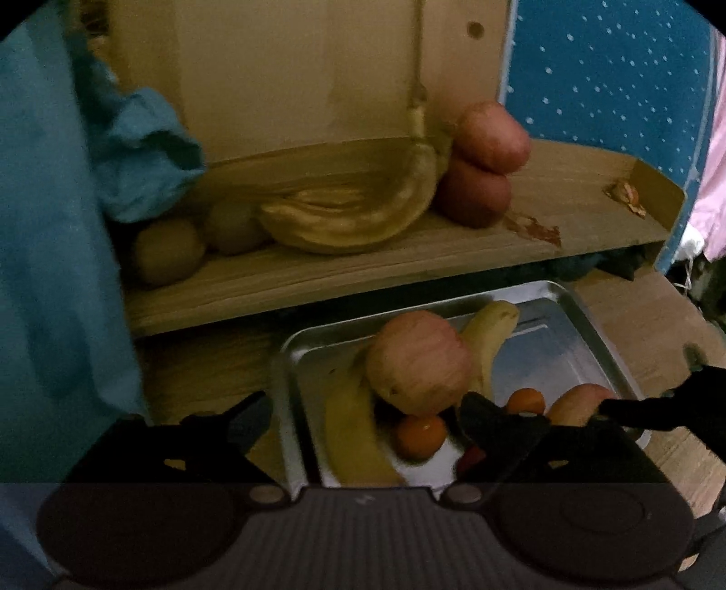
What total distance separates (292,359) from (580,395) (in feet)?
0.692

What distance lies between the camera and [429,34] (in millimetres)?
211

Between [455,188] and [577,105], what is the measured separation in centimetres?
22.8

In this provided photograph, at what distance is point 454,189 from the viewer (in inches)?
10.54

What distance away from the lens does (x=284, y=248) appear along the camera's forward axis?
0.263 meters

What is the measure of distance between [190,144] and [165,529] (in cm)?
23.6

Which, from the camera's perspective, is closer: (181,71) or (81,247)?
(81,247)

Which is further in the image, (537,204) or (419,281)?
(537,204)

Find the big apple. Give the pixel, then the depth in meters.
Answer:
(418, 363), 0.178 meters

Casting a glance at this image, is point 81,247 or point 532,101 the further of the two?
point 532,101

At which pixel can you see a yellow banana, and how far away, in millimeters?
[490,336], 243 millimeters

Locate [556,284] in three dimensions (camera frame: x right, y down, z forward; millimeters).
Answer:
(197, -33, 305)

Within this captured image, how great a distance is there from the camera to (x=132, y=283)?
0.220 metres

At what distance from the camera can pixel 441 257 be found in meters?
0.262

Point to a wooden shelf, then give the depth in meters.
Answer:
(318, 277), 0.242 meters

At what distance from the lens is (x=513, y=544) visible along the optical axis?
0.138 feet

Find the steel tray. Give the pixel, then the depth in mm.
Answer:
(604, 345), 261 mm

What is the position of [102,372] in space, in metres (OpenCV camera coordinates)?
(-0.172, 0.037, 0.168)

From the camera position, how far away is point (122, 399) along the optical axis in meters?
0.179

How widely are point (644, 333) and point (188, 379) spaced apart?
476 millimetres

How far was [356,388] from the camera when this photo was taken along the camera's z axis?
0.695ft
